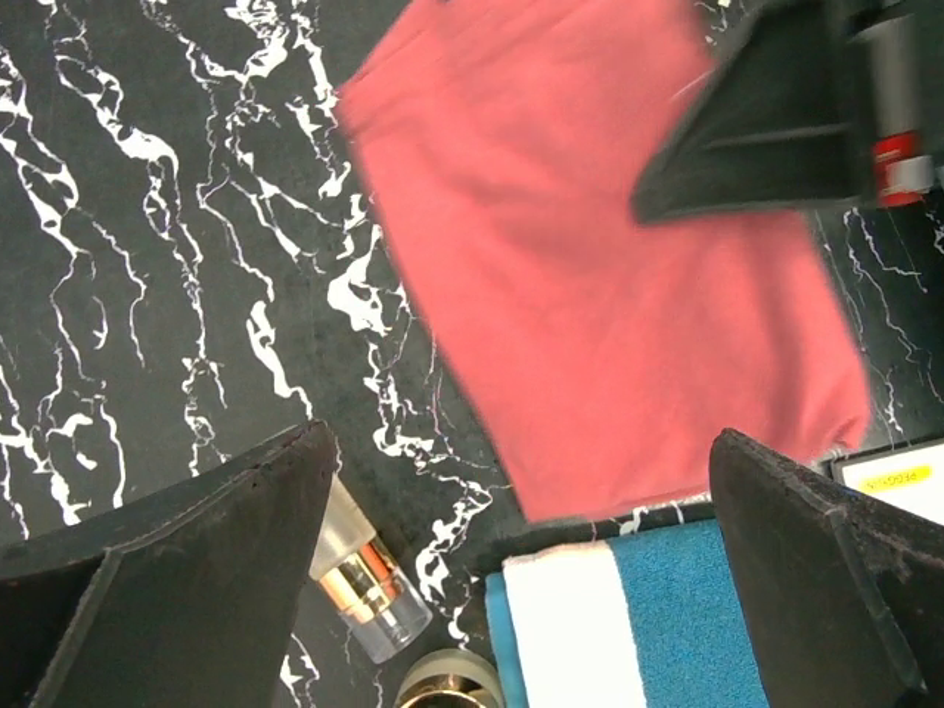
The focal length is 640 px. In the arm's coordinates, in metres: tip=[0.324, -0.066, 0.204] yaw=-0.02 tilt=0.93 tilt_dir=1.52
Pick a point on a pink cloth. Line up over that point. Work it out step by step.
Pink cloth: at (506, 165)
Spot straight below the gripper: (507, 412)
Error right in the picture: about -0.001 m
Error up in the picture: about 0.122 m
Picture right, in the arm's axes = (cos(yaw), sin(yaw)) = (cos(-0.02), sin(-0.02)) = (1.000, -0.020)
Picture up, in the arm's axes = (-sin(yaw), cos(yaw)) = (0.020, 1.000)
Move = error right * picture right + error up * picture up = -0.001 * (1.000, -0.020) + 0.122 * (0.020, 1.000) = (0.001, 0.122) m
Goal = tip + move = (0.324, -0.066) + (0.001, 0.122) = (0.325, 0.056) m
Length of the move = sqrt(0.001^2 + 0.122^2) = 0.122 m
Already lined up (within 0.02 m)? 0.122 >= 0.02, so no
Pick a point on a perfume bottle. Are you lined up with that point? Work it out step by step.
Perfume bottle: at (354, 571)
Spot straight below the gripper: (507, 412)
Error right in the picture: about -0.072 m
Error up in the picture: about -0.075 m
Picture right, in the arm's axes = (cos(yaw), sin(yaw)) = (cos(-0.02), sin(-0.02)) = (1.000, -0.020)
Picture up, in the arm's axes = (-sin(yaw), cos(yaw)) = (0.020, 1.000)
Move = error right * picture right + error up * picture up = -0.072 * (1.000, -0.020) + (-0.075) * (0.020, 1.000) = (-0.073, -0.074) m
Goal = tip + move = (0.324, -0.066) + (-0.073, -0.074) = (0.251, -0.140) m
Length of the move = sqrt((-0.073)^2 + (-0.074)^2) = 0.104 m
Lined up (within 0.02 m)? 0.104 >= 0.02, so no
